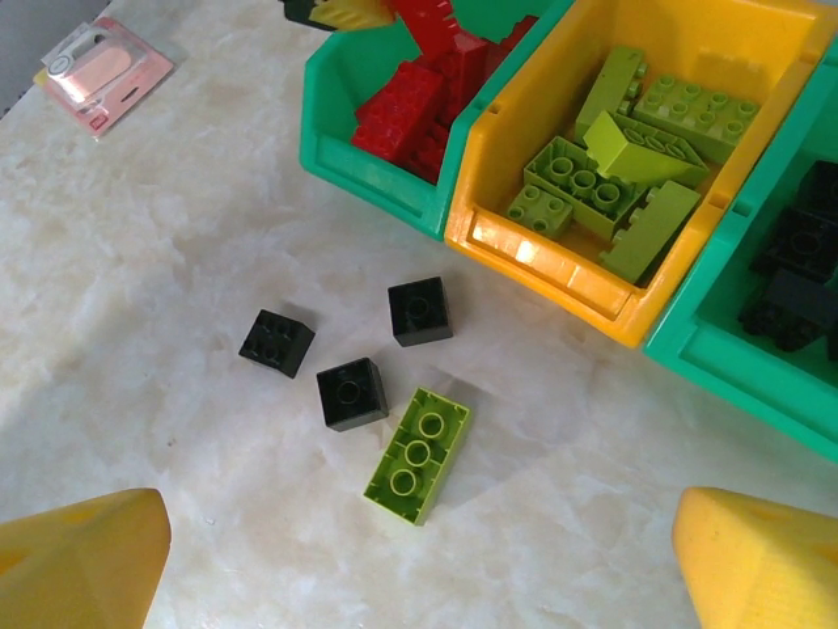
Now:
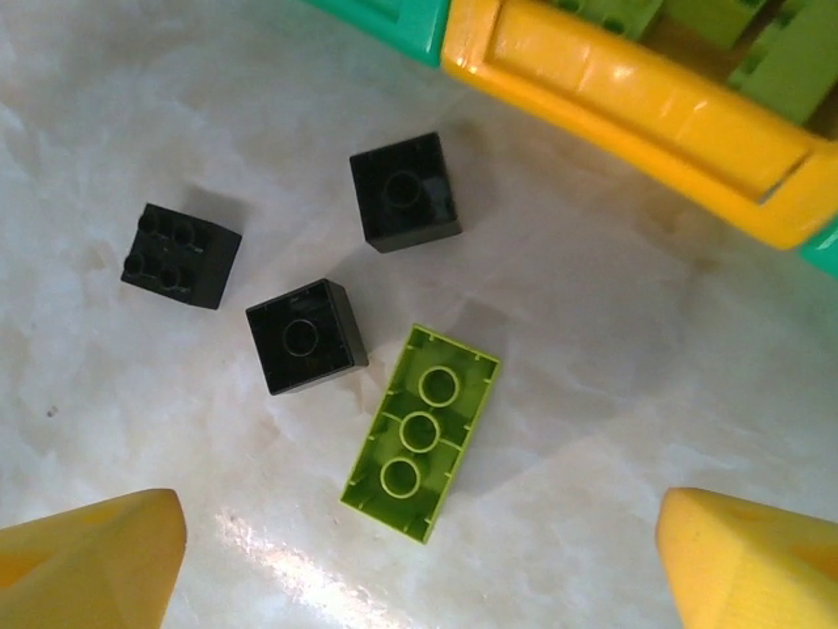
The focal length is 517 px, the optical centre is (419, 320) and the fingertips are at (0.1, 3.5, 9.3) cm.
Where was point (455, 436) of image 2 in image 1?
[440, 459]
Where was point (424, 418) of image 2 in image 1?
[421, 445]
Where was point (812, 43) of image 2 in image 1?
[639, 240]
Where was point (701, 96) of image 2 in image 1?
[577, 263]
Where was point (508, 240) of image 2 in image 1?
[482, 342]
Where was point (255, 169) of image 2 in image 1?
[328, 294]
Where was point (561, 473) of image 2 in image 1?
[509, 493]
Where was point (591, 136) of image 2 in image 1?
[525, 283]
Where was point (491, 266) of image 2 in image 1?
[470, 358]
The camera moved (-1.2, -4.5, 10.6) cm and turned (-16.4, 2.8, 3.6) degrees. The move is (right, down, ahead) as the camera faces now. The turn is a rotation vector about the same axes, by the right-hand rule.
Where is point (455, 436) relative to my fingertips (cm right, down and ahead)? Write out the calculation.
Match in image 1: (440, 459)
Lens distortion: small
Corrected for the turn = (440, 459) rotated by (16.4, -2.8, -3.6) degrees = (418, 307)
Shift in y = 307 - 436 = -129 px
Pixels from centre = 307 - 320 = -13 px
Depth = (focal length * move down - pixels from centre * move ahead) / shift = (517 * (-4.5) - (-13) * 10.6) / (-129) = (-2326.5 - (-137.8)) / (-129) = -2188.7 / (-129) = 17.0 cm
Right of the camera = (x - centre x) * depth / focal length = (455 - 419) * 17.0 / 517 = 1.2 cm
Down from the camera = (y - centre y) * depth / focal length = (436 - 320) * 17.0 / 517 = 3.8 cm
From the fingertips = (right, down, depth) - fingertips = (1.2, 3.8, 17.0) - (0.1, 3.5, 9.3) = (1.1, 0.3, 7.7) cm
Between the fingers? no
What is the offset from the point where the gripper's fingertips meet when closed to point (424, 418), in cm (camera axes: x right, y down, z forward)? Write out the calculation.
Match in image 1: (421, 445)
Lens distortion: small
Corrected for the turn = (421, 445) rotated by (16.4, -2.8, -3.6) degrees = (399, 295)
Shift in y = 295 - 418 = -123 px
Pixels from centre = 295 - 320 = -25 px
Depth = (focal length * move down - pixels from centre * move ahead) / shift = (517 * (-4.5) - (-25) * 10.6) / (-123) = (-2326.5 - (-265)) / (-123) = -2061.5 / (-123) = 16.8 cm
Right of the camera = (x - centre x) * depth / focal length = (424 - 419) * 16.8 / 517 = 0.2 cm
Down from the camera = (y - centre y) * depth / focal length = (418 - 320) * 16.8 / 517 = 3.2 cm
From the fingertips = (right, down, depth) - fingertips = (0.2, 3.2, 16.8) - (0.1, 3.5, 9.3) = (0.1, -0.3, 7.5) cm
Between the fingers? no
